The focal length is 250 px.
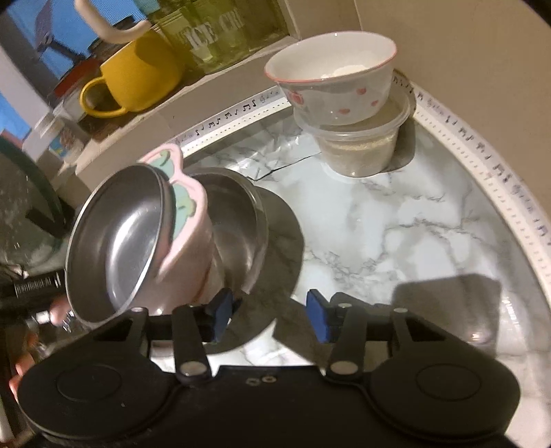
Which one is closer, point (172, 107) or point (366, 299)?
point (366, 299)

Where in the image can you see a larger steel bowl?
[238,221]

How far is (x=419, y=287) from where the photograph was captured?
17.7 centimetres

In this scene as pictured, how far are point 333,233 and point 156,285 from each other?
15.9 centimetres

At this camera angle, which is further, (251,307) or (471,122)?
(251,307)

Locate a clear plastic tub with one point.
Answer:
(358, 145)

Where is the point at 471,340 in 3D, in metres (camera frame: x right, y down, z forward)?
(0.154, 0.081, 0.138)

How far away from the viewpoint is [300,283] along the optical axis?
0.216 metres

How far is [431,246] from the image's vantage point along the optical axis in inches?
7.42

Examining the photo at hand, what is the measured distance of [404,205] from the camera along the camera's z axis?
0.710 ft

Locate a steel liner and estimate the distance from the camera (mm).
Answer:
(117, 241), 177 mm

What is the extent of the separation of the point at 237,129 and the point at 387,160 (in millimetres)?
169

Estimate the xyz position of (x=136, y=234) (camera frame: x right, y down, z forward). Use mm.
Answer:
(-97, 1, 169)

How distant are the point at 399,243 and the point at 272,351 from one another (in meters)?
0.141

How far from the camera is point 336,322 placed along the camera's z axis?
9.3 centimetres

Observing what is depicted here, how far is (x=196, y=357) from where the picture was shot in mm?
60

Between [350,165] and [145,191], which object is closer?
[145,191]

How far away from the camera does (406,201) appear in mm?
218

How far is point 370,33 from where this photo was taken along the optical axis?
16.7 centimetres

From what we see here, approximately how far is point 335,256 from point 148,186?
0.528 ft
